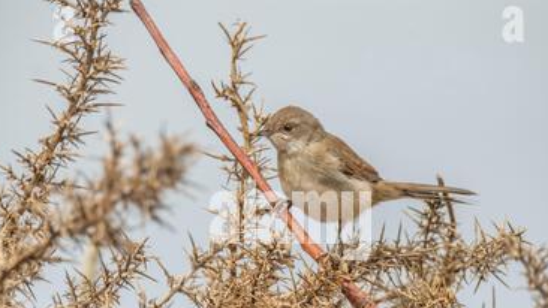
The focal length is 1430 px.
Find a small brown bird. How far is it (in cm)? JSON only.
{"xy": [333, 171], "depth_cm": 91.2}
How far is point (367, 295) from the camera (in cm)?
53.3
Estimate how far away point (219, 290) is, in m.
0.519
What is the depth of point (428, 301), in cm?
53.3
